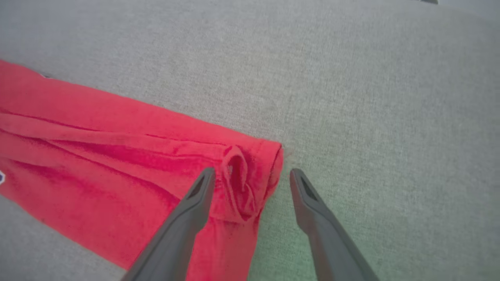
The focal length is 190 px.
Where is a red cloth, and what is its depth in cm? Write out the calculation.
Position in the image: (240, 183)
Endpoints: (99, 255), (144, 103)
Span in the image = sqrt((144 - 99)^2 + (255 - 103)^2) = 159 px
Real span: about 12.2 cm
Distance = focal length * real span / span in the image = 190 * 12.2 / 159 = 14.6 cm
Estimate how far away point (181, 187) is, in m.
0.141
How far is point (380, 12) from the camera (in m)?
0.217
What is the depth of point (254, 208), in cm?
13.1
